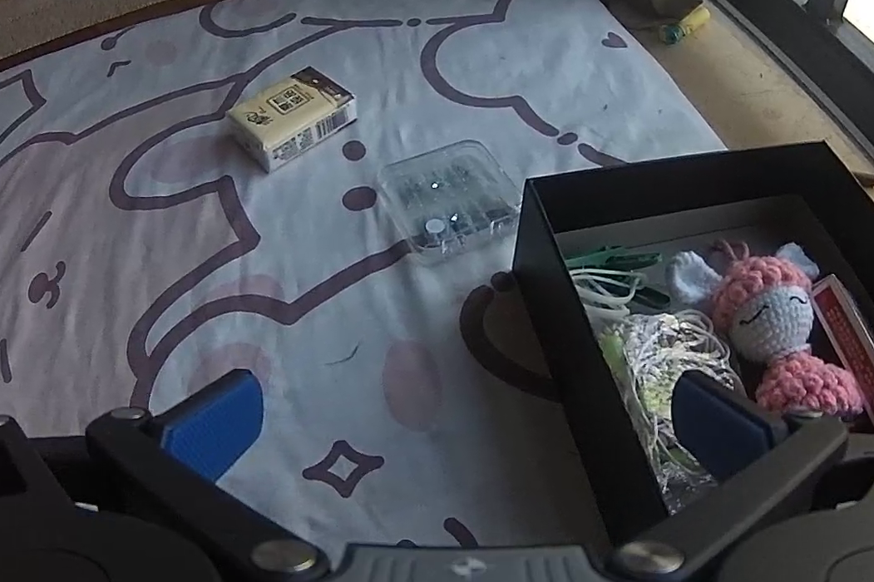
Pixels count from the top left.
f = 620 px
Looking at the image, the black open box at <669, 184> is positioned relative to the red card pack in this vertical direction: up.
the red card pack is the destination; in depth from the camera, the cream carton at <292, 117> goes closer
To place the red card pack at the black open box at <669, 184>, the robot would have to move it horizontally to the left in the image.
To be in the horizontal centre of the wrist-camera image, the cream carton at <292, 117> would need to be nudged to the right.
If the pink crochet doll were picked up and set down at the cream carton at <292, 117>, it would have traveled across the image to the left.
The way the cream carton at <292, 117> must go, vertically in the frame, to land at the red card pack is down.
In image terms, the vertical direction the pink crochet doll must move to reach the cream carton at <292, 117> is up.
